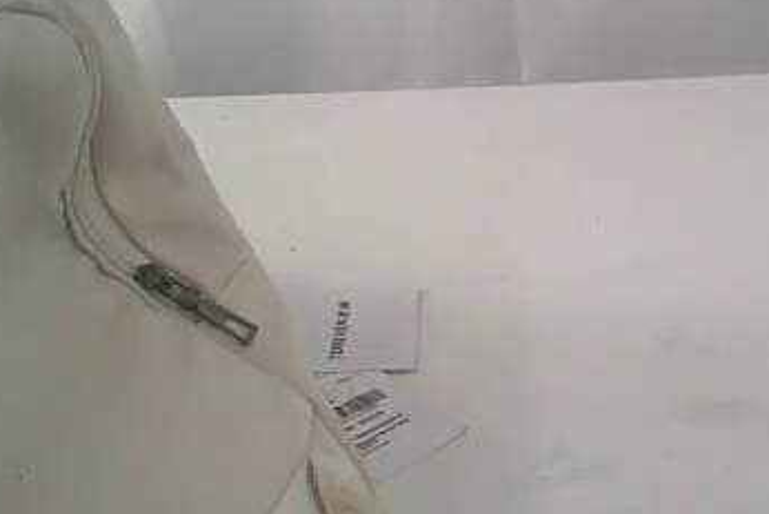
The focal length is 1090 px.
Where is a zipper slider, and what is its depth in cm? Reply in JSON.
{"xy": [192, 301], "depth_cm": 36.3}
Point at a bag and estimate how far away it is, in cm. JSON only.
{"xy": [83, 508], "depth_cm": 28.6}
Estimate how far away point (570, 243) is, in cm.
53.7
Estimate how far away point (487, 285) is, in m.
0.507
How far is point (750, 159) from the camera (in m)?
0.603
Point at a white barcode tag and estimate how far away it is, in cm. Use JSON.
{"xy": [390, 430], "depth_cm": 42.2}
